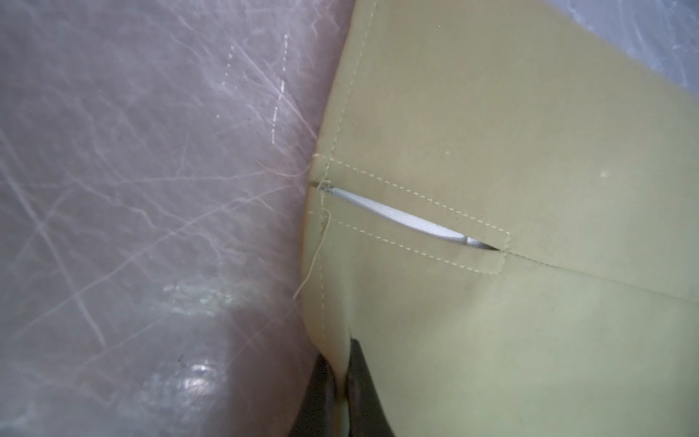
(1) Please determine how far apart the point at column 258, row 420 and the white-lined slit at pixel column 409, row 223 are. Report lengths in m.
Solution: 0.091 m.
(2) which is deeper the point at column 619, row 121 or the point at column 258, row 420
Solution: The point at column 619, row 121.
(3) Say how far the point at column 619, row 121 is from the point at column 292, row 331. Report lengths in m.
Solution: 0.173 m.
